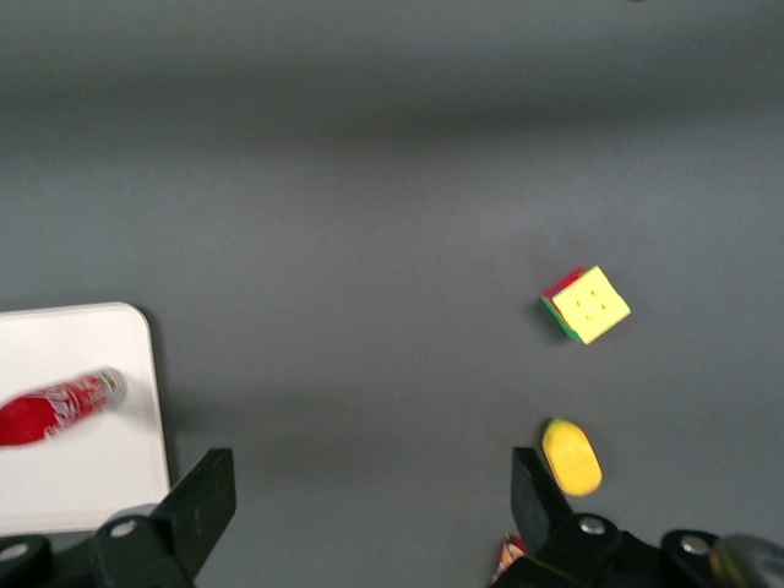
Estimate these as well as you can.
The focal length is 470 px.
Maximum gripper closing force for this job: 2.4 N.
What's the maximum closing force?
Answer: 2.4 N
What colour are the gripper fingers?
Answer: Black
If the gripper moves 0.1 metres in the direction it points, is it still short of the coke bottle at (55, 408), or not? Reply YES or NO.
Answer: YES
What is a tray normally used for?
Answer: Holding or carrying items
The gripper needs to line up with the coke bottle at (55, 408); what side-to-side move does that take? Measure in metres. Roughly is fine.
Answer: Left: 0.32 metres
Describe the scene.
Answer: A plain gray surface holds a white tray at the left with a red item lying on it. To the right are a multicoloured cube and a rounded yellow object, with a small red item partly hidden near the bottom. Black gripper fingers reach in from the bottom edge.
